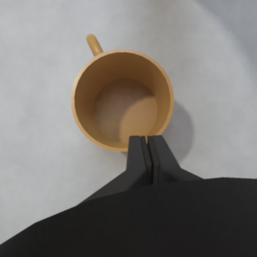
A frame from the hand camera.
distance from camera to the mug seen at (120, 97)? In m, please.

0.300 m

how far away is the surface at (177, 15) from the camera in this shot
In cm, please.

30.4 cm

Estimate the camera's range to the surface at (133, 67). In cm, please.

24.7 cm

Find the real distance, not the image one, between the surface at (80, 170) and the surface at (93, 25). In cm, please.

19.0 cm

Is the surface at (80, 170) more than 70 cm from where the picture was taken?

no

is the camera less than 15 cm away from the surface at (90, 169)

no

